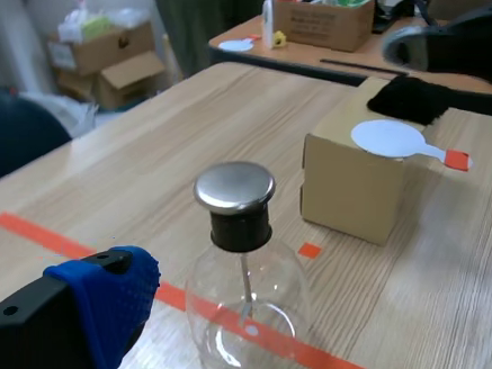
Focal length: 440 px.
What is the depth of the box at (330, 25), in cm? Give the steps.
Actual size: about 20.9 cm
Edge pixels: (274, 25), (372, 25)
Size in the image = 372 - 274 = 98 px
Depth = focal length * actual size / size in the image = 440 * 20.9 / 98 = 93.8 cm
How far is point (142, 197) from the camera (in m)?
0.515
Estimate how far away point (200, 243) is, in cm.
45.7
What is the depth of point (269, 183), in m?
0.272
